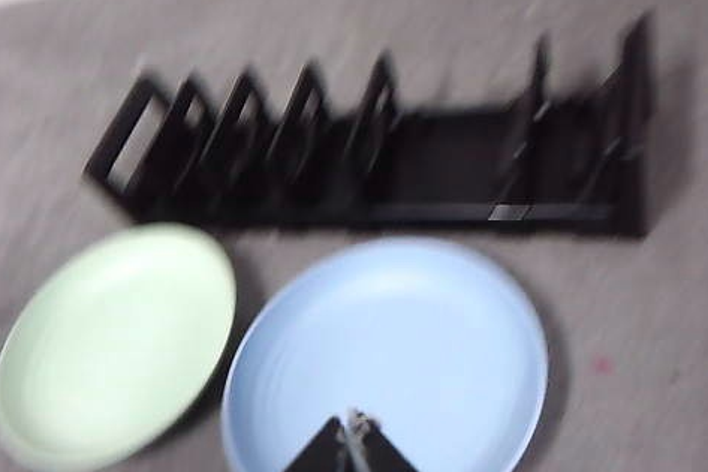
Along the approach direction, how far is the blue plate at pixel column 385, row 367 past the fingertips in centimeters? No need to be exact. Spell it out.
twenty-seven centimetres
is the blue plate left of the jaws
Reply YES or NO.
NO
